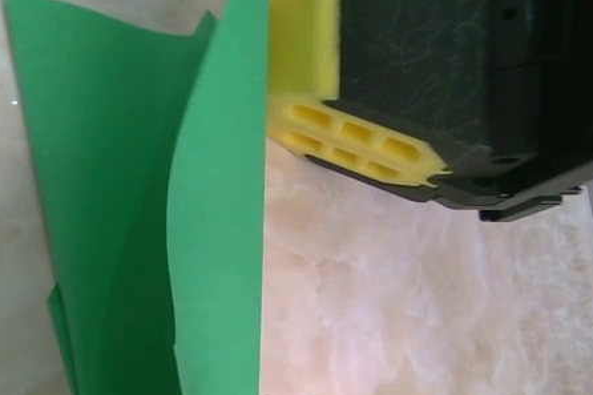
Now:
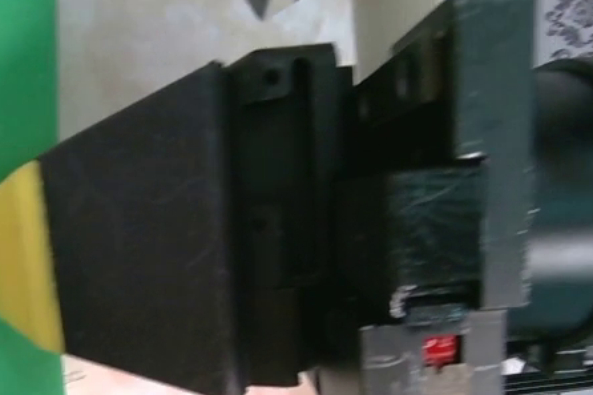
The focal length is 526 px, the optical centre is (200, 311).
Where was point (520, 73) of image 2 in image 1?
out of view
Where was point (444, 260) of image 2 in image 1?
moved
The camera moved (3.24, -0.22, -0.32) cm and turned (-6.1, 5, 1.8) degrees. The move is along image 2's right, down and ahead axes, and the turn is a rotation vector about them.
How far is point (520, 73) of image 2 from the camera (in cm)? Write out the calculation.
Same point in image 1: out of view, so can't triangulate
Depth ≈ 5.9 cm
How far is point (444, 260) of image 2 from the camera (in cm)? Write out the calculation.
Same point in image 1: it moved, so can't triangulate
Depth ≈ 6.3 cm
